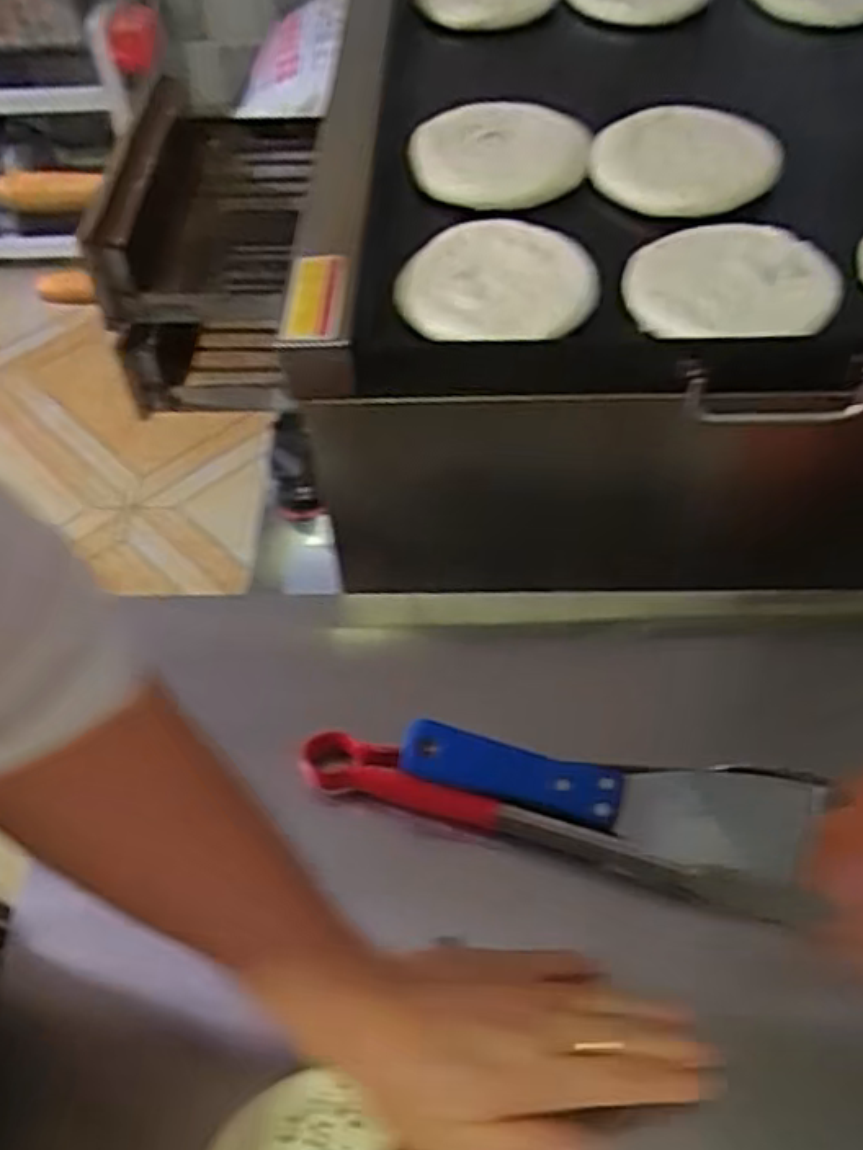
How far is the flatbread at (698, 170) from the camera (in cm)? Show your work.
Edges: (588, 163), (782, 163)
Real size ≈ 14.1 cm
Size in pixels = 782 - 588 = 194 px
Focal length ≈ 970 px
Depth = focal length × real size / size in pixels = 970 × 14.1 / 194 = 70.5 cm
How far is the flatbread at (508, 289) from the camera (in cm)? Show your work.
Edges: (394, 286), (600, 286)
Real size ≈ 13.5 cm
Size in pixels = 600 - 394 = 206 px
Depth = focal length × real size / size in pixels = 970 × 13.5 / 206 = 63.6 cm
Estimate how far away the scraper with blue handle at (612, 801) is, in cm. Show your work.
Edges: (400, 768), (813, 833)
Real size ≈ 22.2 cm
Size in pixels = √((813 - 400)² + (833 - 768)²) = 418 px
Depth = focal length × real size / size in pixels = 970 × 22.2 / 418 = 51.5 cm
